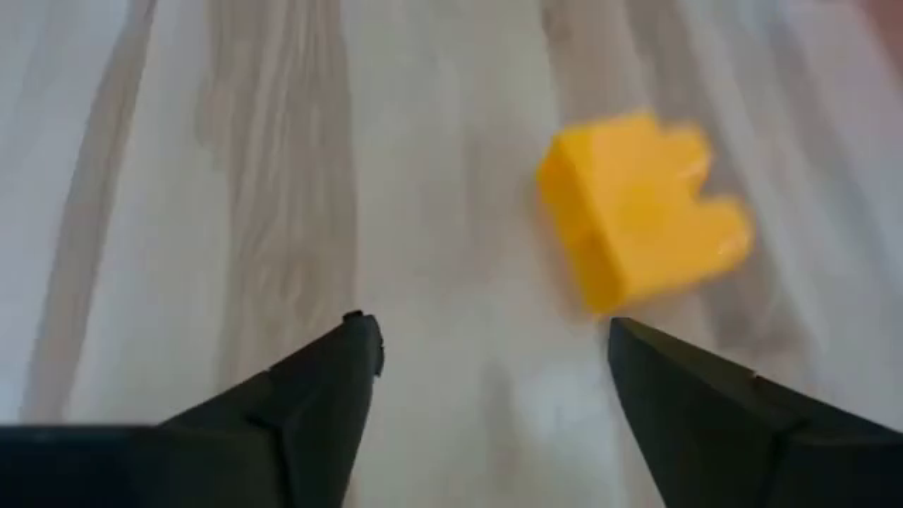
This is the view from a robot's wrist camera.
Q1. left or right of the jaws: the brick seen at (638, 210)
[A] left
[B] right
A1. B

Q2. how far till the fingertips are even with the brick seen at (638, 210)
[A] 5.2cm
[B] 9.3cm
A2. A

